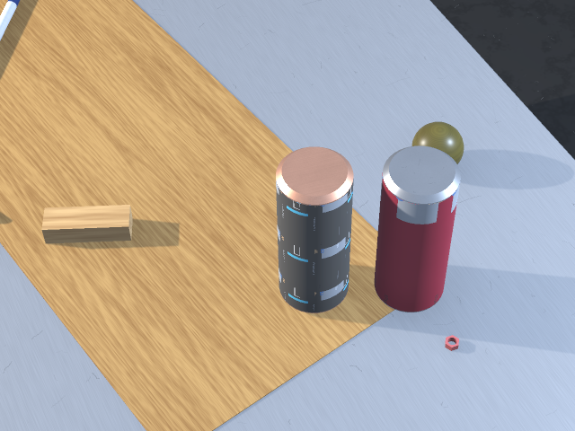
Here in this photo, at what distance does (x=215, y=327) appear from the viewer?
33.86 inches

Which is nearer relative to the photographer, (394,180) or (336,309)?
(394,180)

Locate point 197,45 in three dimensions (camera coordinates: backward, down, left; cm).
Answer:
(-106.3, -15.7, 8.4)

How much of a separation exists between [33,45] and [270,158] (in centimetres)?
26.4

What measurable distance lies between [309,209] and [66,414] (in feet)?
0.75

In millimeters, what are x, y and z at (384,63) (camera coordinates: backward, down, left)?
(-1044, -138, -89)

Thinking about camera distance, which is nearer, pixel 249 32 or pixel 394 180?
pixel 394 180

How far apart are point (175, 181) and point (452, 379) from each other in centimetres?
28.6

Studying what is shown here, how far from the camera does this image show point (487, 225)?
0.92 m

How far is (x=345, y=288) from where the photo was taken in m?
0.86

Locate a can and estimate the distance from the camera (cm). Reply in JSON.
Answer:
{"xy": [415, 227], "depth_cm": 78.4}

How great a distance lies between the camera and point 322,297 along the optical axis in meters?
0.85

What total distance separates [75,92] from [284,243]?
1.015ft

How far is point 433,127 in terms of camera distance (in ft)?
3.06

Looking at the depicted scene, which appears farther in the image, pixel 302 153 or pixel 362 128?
pixel 362 128

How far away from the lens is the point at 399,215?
78.1 centimetres

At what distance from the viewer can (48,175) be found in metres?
0.96

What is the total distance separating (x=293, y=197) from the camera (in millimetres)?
768
